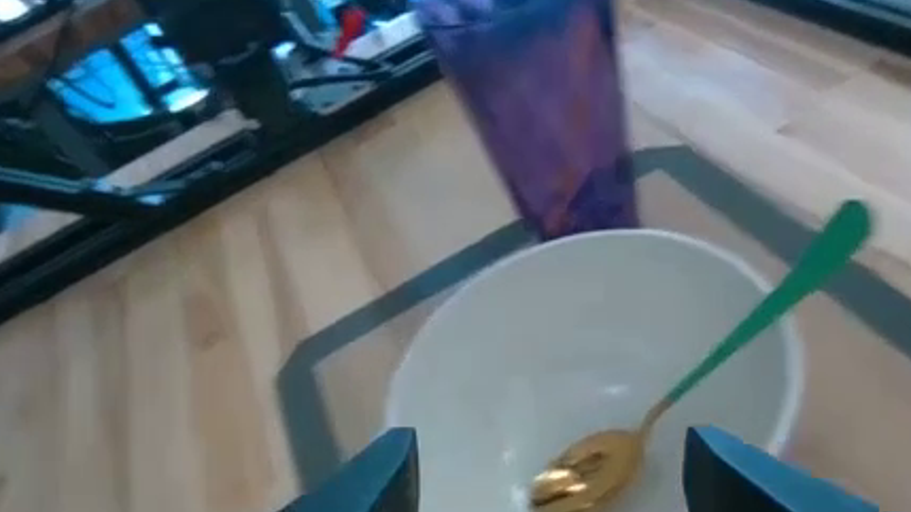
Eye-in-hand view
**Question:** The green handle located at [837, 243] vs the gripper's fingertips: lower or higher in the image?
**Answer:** higher

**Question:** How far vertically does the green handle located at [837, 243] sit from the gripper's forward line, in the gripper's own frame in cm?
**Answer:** 0.9 cm up

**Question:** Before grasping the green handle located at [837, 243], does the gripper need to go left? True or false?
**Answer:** false

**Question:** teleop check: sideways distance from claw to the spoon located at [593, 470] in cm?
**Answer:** 2.6 cm right

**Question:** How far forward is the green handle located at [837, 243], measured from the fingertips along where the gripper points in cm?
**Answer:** 11.9 cm

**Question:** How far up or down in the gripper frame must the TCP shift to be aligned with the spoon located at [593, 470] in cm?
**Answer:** 8.8 cm down

